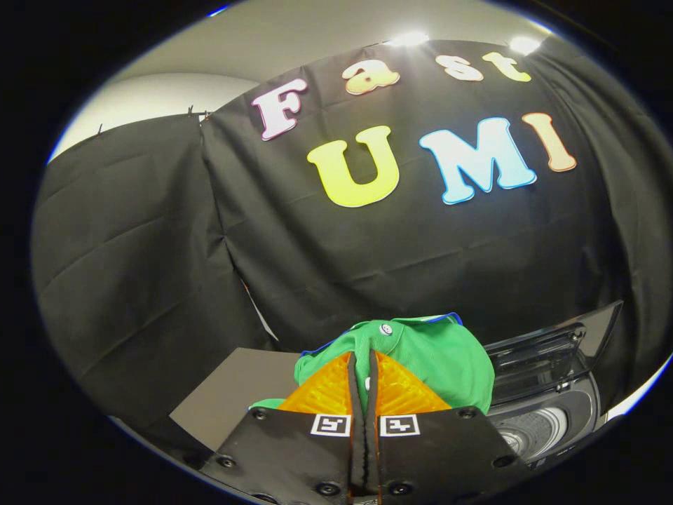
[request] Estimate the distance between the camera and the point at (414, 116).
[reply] Its depth is about 668 mm.
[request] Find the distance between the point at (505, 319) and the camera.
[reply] Maybe 678 mm.
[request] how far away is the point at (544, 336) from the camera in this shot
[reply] That's 203 mm.
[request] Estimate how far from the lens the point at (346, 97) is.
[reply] The depth is 734 mm.
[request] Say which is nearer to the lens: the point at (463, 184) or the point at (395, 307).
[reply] The point at (463, 184), by the look of it.
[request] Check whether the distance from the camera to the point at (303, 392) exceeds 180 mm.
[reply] No.
